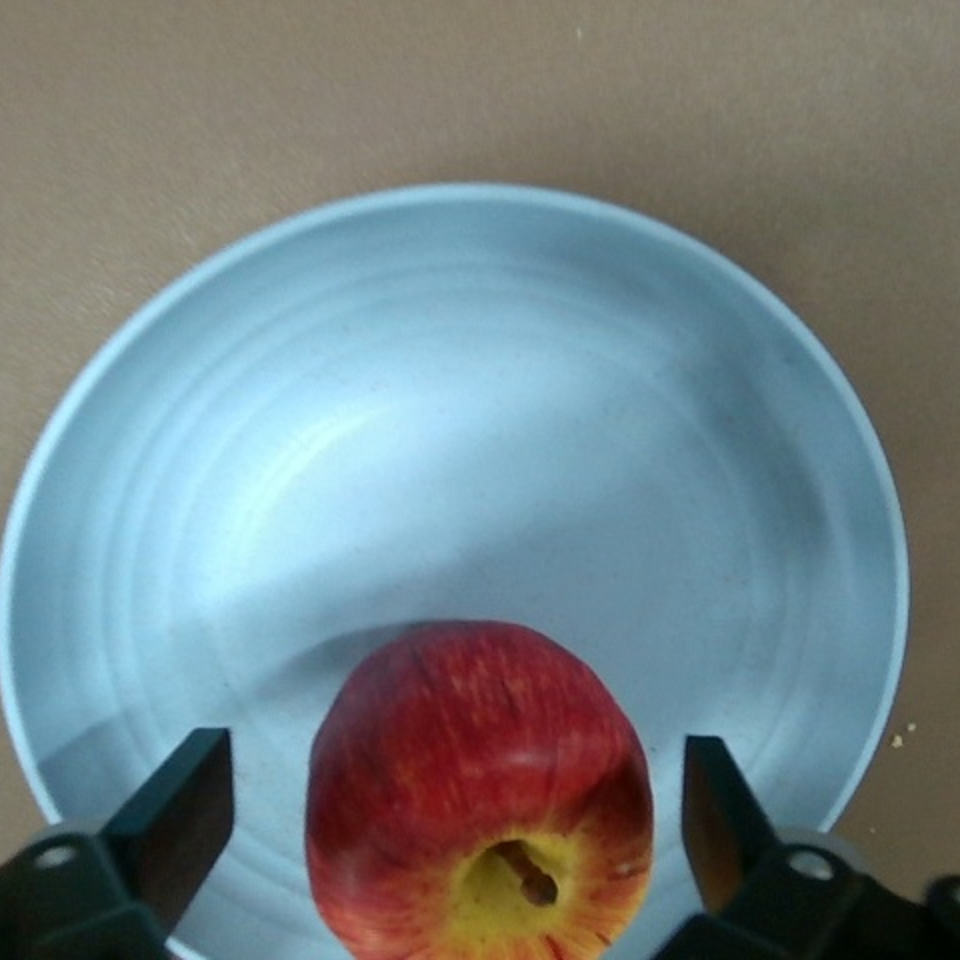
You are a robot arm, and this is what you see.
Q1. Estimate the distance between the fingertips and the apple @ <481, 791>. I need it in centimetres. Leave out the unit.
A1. 3.3

